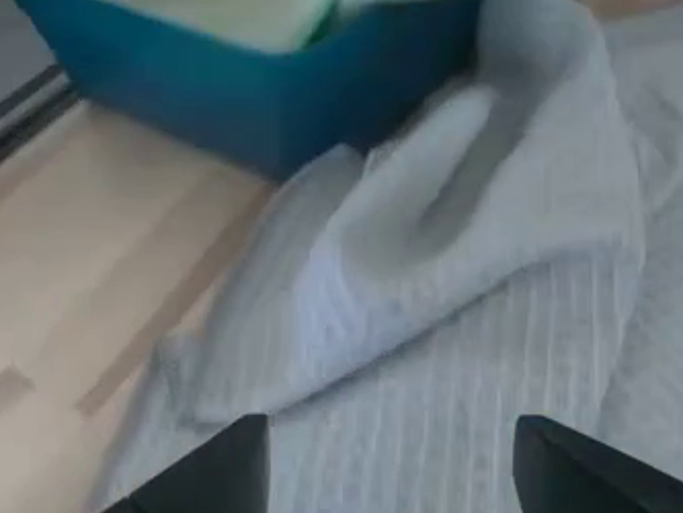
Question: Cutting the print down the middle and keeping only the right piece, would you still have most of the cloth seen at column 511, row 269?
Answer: Yes.

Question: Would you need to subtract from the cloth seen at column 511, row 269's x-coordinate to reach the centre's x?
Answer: Yes.

